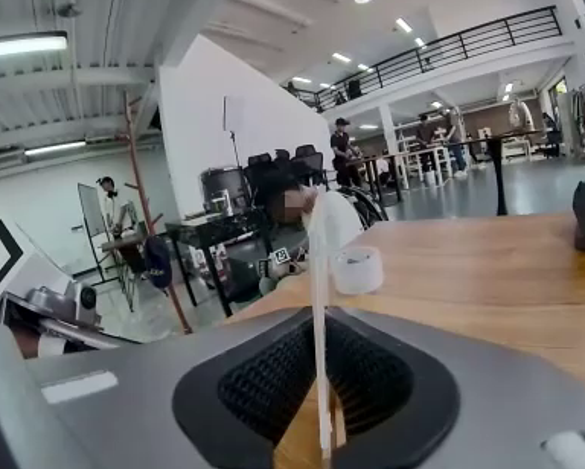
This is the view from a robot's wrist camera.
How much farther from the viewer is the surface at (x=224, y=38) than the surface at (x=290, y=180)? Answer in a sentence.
In this image, the surface at (x=224, y=38) is behind the surface at (x=290, y=180) by roughly 2.53 meters.

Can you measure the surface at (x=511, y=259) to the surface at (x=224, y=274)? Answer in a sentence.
Going straight from the surface at (x=511, y=259) to the surface at (x=224, y=274) covers 1.78 meters.

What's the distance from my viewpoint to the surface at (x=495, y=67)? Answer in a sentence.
Looking through the camera, the surface at (x=495, y=67) is about 2.81 meters away.

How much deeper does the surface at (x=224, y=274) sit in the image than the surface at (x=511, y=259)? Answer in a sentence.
From the viewpoint, the surface at (x=224, y=274) is farther than the surface at (x=511, y=259) by approximately 1.48 meters.

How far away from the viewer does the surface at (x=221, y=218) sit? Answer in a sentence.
The camera sees the surface at (x=221, y=218) at a depth of 1.41 meters.

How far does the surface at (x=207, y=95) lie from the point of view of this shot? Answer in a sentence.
Measured from the camera, the surface at (x=207, y=95) is 2.65 meters away.

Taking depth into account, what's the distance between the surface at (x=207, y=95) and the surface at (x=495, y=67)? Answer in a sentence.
Measured in 3D, the distance from the surface at (x=207, y=95) to the surface at (x=495, y=67) is 5.53 meters.

